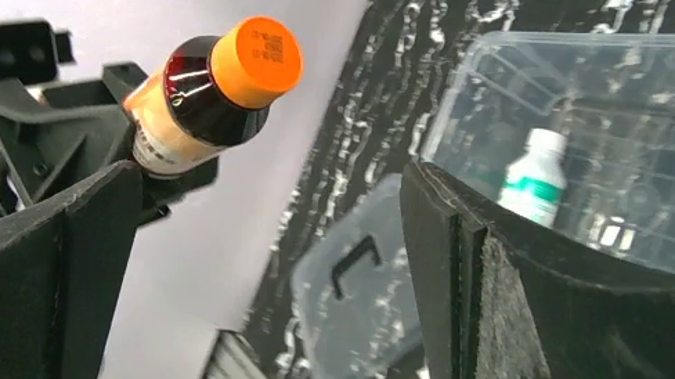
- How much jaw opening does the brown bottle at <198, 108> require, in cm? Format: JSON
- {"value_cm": 4.2}
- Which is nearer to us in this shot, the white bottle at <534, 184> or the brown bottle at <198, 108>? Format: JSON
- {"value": "brown bottle"}
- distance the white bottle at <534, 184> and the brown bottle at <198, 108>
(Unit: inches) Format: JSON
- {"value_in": 13.6}
